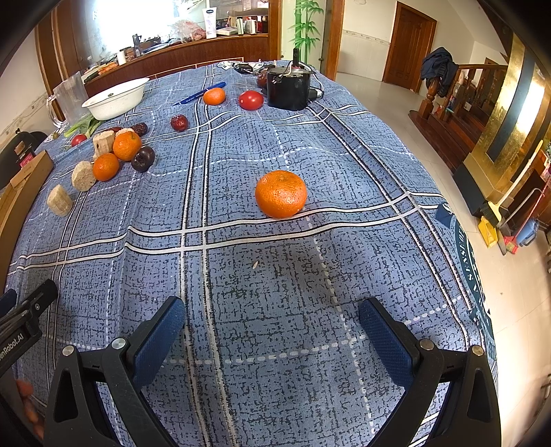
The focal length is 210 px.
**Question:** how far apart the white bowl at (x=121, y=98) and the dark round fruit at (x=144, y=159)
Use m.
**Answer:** 0.241 metres

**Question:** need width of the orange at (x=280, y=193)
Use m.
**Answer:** 0.033 metres

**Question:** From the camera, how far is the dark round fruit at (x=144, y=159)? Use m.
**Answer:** 0.168 metres

